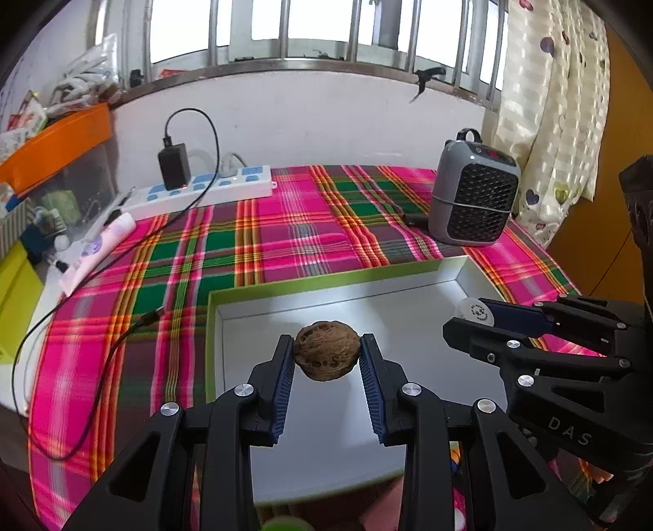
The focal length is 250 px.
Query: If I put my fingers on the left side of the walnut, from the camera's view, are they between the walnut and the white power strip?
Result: yes
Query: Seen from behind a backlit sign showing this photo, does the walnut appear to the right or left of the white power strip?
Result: left
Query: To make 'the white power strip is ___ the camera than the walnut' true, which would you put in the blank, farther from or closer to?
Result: farther from
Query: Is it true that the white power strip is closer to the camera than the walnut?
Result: no
